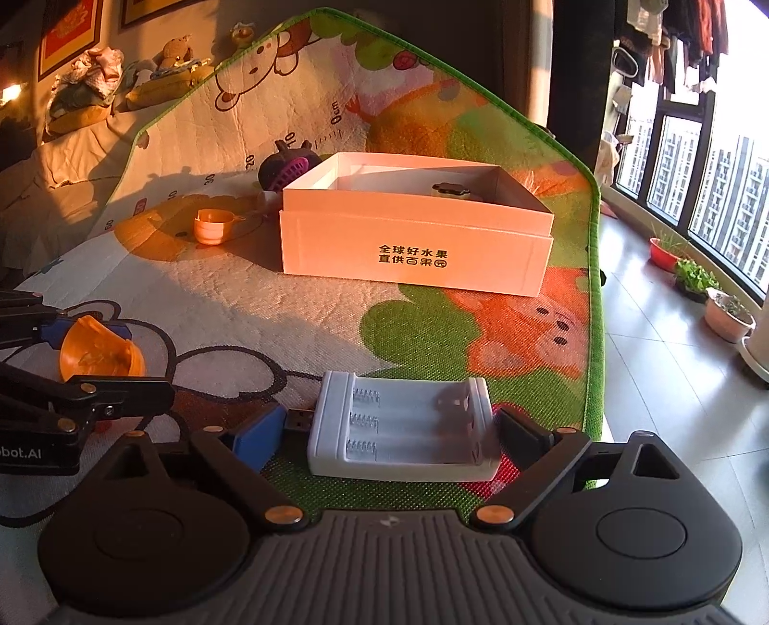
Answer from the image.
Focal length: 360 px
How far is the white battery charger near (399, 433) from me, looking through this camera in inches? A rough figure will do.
5 inches
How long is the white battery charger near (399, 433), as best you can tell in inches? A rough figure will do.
3 inches
